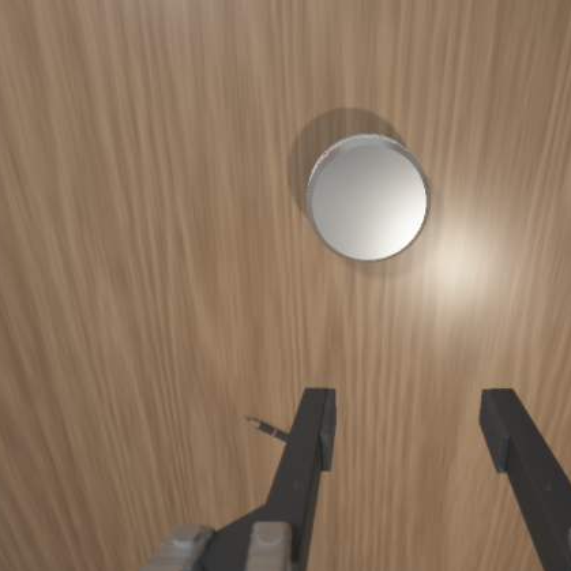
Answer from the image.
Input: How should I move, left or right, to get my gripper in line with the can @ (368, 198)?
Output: left
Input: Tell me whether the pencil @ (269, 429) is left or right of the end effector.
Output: left
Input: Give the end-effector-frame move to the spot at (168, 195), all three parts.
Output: 159mm to the left, then 27mm up, then 233mm forward
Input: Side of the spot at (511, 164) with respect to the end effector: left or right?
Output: right
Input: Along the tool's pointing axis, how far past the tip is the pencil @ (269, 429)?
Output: 246mm
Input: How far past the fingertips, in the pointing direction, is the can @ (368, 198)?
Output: 210mm
